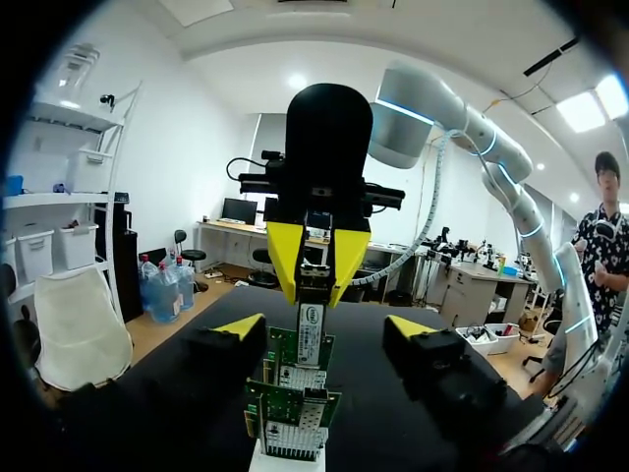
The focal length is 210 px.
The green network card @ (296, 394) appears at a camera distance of 0.11 m.
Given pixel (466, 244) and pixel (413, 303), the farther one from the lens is pixel (413, 303).
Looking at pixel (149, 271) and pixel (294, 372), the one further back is pixel (149, 271).
